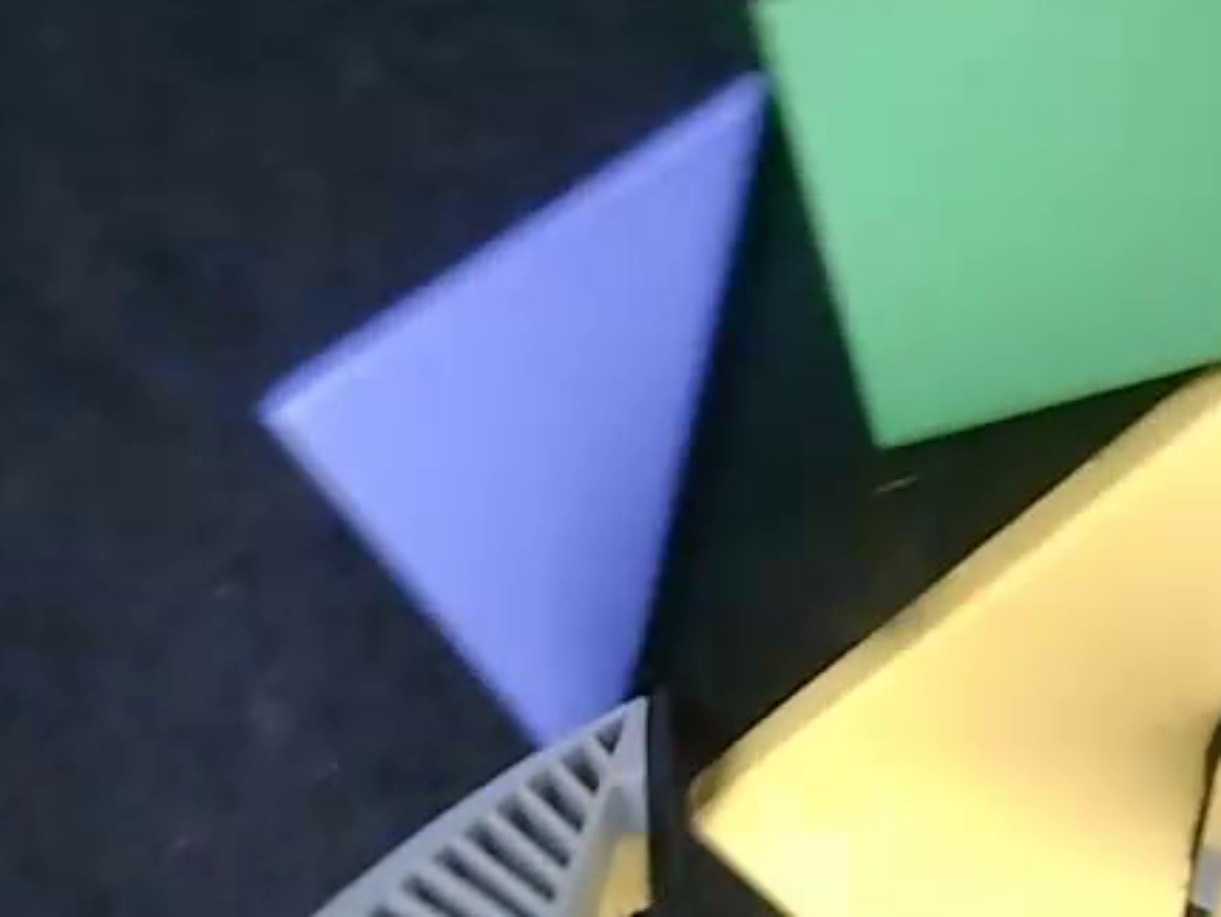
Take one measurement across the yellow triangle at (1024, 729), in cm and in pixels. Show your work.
Actual span ≈ 3.7 cm
Edges: (813, 681), (1203, 771)
Span in the image = sqrt((1203 - 813)^2 + (771 - 681)^2) = 400 px
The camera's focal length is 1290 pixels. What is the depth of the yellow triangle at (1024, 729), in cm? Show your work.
Distance from the camera = focal length * actual span / span in the image = 1290 * 3.7 / 400 = 11.9 cm
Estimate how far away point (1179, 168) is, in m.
0.097
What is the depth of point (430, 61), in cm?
9.9
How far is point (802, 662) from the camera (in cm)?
12.2
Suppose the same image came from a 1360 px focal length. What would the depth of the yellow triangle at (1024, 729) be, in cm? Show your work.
Distance from the camera = focal length * actual span / span in the image = 1360 * 3.7 / 400 = 12.6 cm
